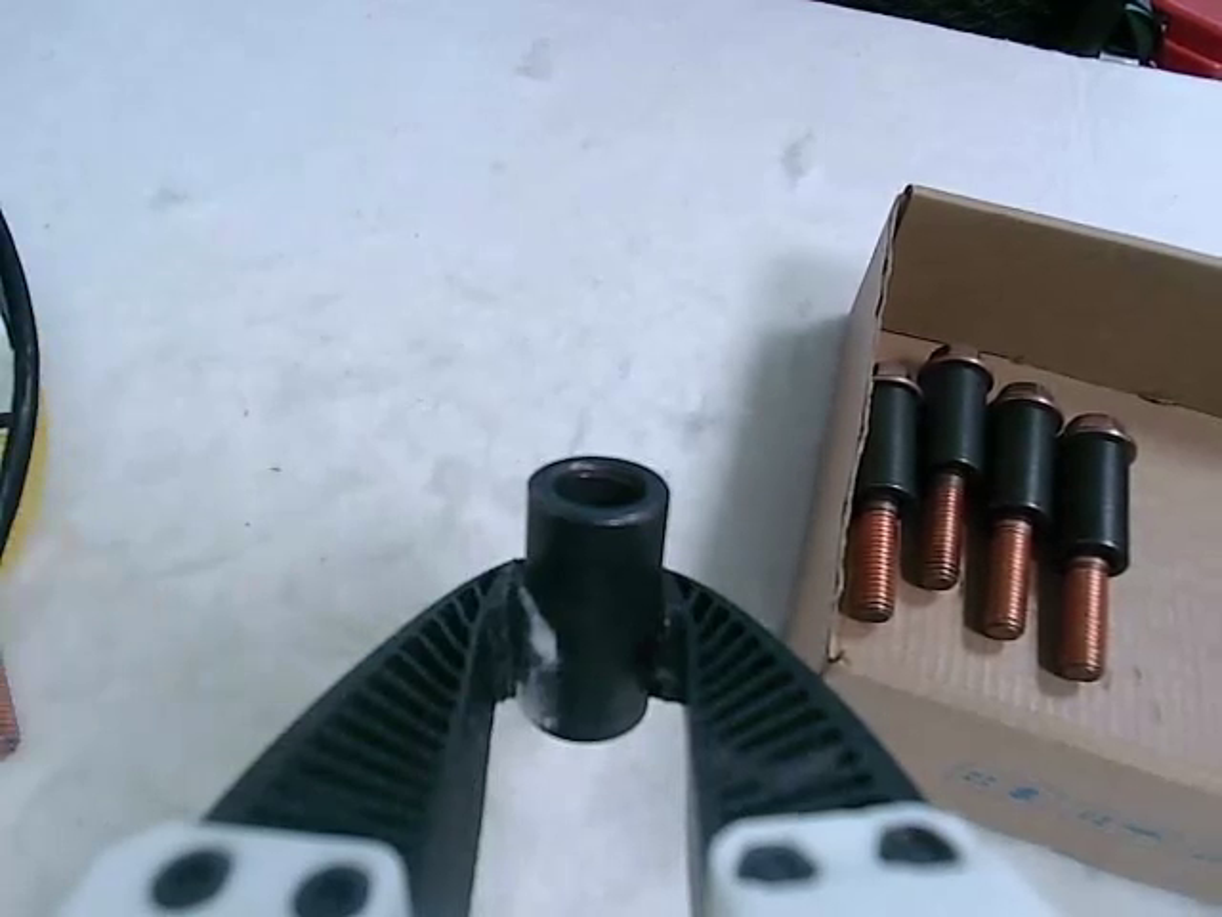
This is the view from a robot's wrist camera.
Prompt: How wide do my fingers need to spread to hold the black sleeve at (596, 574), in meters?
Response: 0.020 m.

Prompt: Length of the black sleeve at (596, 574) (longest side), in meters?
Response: 0.042 m.

